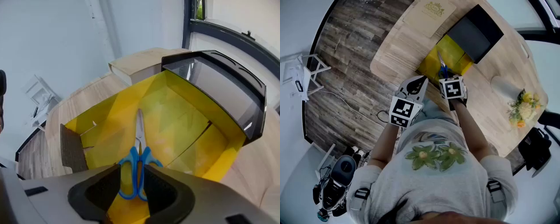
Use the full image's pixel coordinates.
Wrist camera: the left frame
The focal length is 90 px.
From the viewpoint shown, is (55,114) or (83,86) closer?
(55,114)

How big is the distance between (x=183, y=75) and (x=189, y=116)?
0.08 m

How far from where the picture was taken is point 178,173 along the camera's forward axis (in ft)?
0.22

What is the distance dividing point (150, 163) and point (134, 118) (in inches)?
3.57

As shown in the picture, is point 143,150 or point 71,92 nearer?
point 143,150

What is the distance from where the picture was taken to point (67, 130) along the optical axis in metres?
0.13

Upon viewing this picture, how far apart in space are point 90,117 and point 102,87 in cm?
14.9

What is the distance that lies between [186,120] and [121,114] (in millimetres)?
130

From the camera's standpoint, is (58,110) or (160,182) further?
(58,110)

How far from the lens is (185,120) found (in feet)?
0.51

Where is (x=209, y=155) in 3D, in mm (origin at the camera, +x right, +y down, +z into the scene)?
(119, 67, 113)

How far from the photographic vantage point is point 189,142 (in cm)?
13.2

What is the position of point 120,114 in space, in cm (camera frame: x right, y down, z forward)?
(-4.2, 0.4, 18.2)

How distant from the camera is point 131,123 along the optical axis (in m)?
0.17

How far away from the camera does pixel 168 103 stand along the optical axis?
0.18 meters

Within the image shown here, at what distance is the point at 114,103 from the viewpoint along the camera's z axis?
0.543ft

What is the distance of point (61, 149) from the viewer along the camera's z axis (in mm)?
89
